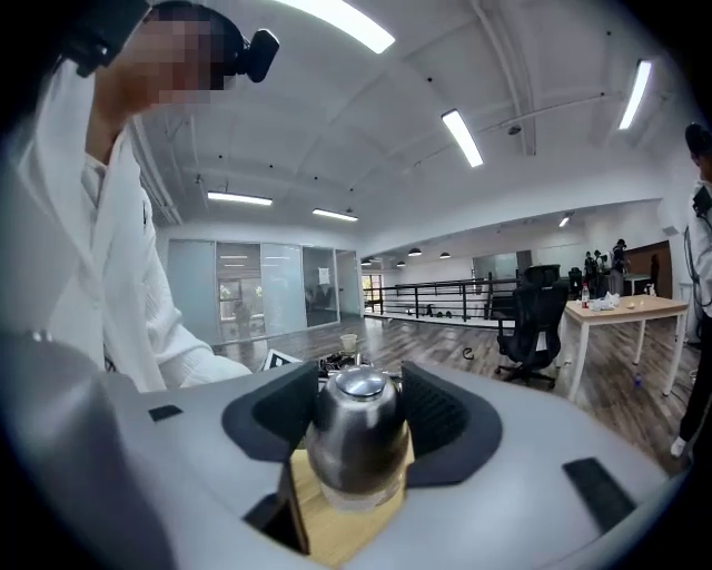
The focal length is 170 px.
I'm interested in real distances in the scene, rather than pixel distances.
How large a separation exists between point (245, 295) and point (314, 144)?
3620mm

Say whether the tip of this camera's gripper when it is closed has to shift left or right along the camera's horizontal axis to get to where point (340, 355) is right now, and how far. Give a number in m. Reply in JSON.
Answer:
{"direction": "left", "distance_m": 0.249}

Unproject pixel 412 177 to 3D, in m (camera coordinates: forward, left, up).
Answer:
(3.596, -1.306, 2.500)

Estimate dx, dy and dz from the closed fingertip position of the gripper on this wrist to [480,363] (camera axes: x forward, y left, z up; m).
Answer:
(1.617, -1.544, -0.991)

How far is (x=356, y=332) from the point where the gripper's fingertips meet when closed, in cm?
403.1

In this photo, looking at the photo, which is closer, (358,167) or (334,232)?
(358,167)

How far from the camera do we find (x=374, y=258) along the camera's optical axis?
599.9cm

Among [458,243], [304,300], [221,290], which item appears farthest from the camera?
[458,243]

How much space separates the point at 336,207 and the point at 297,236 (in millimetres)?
1508

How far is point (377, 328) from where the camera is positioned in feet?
13.266

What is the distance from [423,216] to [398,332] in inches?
114.85

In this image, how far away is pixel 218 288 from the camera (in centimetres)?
322.5

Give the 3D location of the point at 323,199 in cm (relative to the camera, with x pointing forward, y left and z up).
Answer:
(448.2, 100.0, 231.6)

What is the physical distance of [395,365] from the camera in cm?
208.9

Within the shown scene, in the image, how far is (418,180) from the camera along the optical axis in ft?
12.129

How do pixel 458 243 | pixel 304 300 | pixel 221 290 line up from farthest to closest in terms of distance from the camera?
pixel 458 243, pixel 304 300, pixel 221 290

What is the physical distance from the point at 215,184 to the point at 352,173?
10.582 feet

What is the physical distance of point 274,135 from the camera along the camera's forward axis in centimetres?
220.7

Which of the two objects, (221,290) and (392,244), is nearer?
(221,290)

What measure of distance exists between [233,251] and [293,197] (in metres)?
2.102

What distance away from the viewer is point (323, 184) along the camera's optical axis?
12.626 feet

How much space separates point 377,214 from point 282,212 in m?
2.859

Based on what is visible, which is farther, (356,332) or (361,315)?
(361,315)

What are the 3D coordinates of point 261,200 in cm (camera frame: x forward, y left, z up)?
(283.5, 187.2, 155.6)

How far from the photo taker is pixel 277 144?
242.2 cm

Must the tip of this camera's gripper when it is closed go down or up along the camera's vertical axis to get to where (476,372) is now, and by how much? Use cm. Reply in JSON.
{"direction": "down", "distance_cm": 100.5}

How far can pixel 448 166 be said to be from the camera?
3.004 metres
